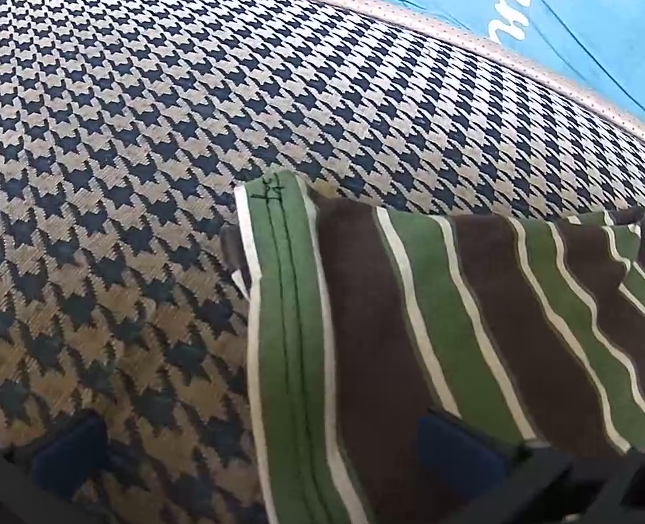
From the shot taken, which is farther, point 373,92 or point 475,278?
point 373,92

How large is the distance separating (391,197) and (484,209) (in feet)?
0.192

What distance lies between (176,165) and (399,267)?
12.3 centimetres

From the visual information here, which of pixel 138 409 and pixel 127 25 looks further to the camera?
pixel 127 25

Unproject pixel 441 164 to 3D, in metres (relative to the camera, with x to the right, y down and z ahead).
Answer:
(0.072, -0.059, 0.293)

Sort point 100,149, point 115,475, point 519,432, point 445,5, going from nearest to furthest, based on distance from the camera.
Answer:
1. point 115,475
2. point 519,432
3. point 100,149
4. point 445,5

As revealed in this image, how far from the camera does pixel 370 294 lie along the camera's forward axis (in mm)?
193

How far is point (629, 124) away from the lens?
16.60 inches

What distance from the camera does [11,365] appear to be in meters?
0.146

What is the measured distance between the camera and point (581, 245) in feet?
0.837

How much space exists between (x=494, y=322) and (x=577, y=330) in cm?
4.9

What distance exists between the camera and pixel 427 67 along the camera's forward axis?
0.373m

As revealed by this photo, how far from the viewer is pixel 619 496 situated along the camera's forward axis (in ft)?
0.214

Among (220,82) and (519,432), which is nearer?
(519,432)

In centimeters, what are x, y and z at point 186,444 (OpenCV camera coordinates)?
(-4.2, 5.7, 14.5)

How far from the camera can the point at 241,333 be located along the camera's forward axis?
0.180 metres

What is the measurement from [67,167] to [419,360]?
188 millimetres

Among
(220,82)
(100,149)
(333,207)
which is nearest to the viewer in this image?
(333,207)

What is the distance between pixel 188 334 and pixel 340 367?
0.055 meters

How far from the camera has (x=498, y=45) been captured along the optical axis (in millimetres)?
430

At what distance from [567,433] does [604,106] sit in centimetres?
38.4

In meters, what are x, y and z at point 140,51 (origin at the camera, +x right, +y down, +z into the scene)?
(-0.124, -0.151, 0.313)

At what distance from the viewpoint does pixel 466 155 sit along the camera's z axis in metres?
0.305
